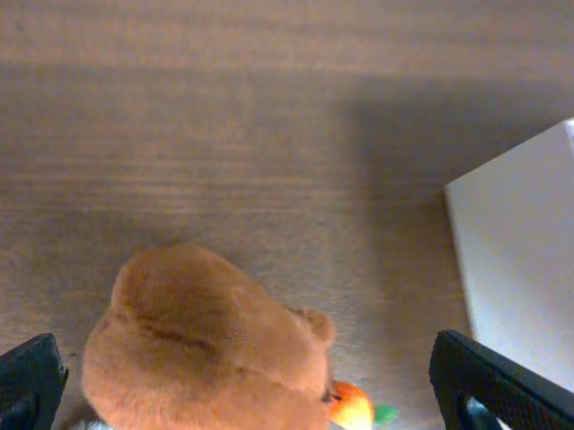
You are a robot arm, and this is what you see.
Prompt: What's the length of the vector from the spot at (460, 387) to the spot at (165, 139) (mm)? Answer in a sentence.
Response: The estimated distance from the spot at (165, 139) to the spot at (460, 387) is 212 mm.

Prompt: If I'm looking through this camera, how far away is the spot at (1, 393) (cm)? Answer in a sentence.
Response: Along the camera's viewing axis, the spot at (1, 393) is 6.7 cm out.

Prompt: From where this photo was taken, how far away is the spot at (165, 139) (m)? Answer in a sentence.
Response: The camera is separated from the spot at (165, 139) by 0.243 m.

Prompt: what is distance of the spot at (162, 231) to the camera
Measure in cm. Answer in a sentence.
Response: From the lens, the spot at (162, 231) is about 22.6 cm away.

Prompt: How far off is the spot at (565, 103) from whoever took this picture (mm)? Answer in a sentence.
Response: The spot at (565, 103) lies at roughly 339 mm from the camera.

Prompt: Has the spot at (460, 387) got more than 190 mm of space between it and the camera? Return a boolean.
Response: false

